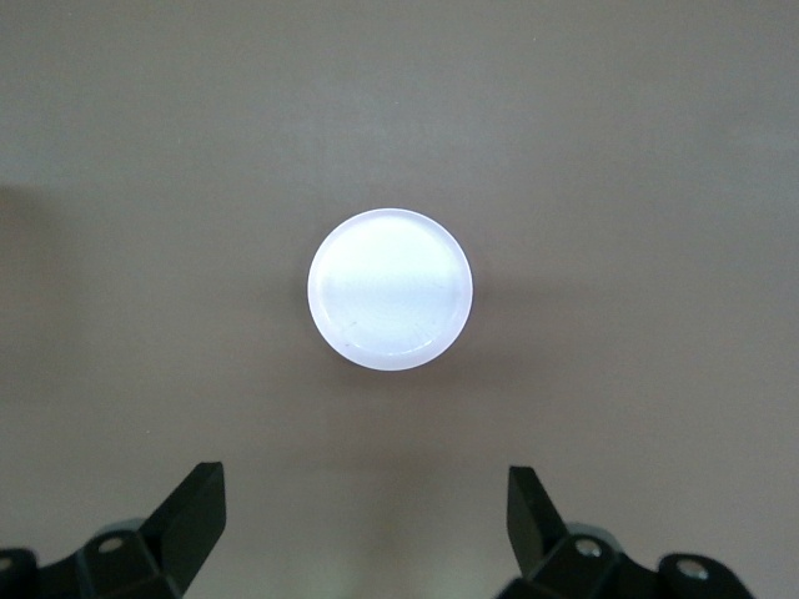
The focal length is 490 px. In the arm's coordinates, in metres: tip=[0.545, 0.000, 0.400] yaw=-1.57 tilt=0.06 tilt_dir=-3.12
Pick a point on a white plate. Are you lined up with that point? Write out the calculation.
White plate: pixel (390, 277)
Where the gripper would land: (389, 295)
Offset right in the picture ≈ 0.001 m
Offset up in the picture ≈ 0.020 m
Picture right, in the arm's axes = (cos(yaw), sin(yaw)) = (cos(-1.57), sin(-1.57)) = (0.001, -1.000)
Picture up, in the arm's axes = (-sin(yaw), cos(yaw)) = (1.000, 0.001)
Move = offset right × picture right + offset up × picture up = 0.001 × (0.001, -1.000) + 0.020 × (1.000, 0.001) = (0.020, -0.001) m
New position = tip + move = (0.545, 0.000) + (0.020, -0.001) = (0.565, -0.001) m
Distance to move = √(0.020² + (-0.001)²) = 0.02002 m
Lined up (within 0.02 m)? 0.02002 ≥ 0.02, so no
